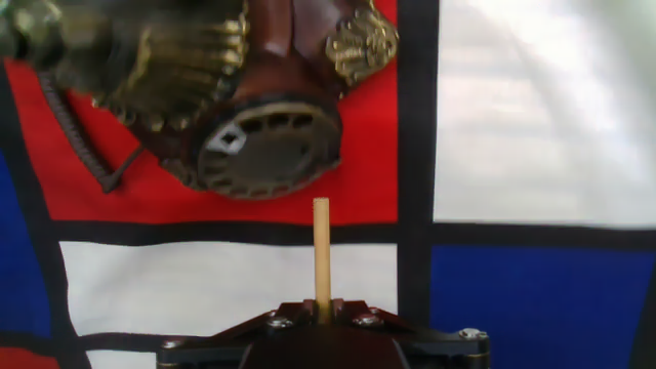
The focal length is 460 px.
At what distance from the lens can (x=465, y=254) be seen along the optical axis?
37.4 centimetres

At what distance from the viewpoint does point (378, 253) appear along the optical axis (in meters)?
0.378

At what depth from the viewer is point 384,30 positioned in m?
0.296

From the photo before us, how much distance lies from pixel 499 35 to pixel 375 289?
0.716 feet

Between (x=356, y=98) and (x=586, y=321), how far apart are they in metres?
0.265

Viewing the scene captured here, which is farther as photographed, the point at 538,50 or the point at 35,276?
the point at 35,276

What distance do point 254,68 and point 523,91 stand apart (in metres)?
0.200

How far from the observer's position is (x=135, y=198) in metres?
0.378

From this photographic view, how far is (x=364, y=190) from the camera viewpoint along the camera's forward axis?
14.32 inches

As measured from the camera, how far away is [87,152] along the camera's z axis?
355mm

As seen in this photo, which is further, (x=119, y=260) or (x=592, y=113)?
(x=119, y=260)

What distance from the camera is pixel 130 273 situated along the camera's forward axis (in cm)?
39.6

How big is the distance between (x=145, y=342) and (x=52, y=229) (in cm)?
12.6

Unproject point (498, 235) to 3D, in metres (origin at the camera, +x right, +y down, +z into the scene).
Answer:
(0.133, 0.044, 0.368)

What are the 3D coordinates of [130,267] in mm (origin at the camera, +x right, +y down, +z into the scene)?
(-170, 74, 395)

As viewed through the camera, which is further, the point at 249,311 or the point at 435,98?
the point at 249,311

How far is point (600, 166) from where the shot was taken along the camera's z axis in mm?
347
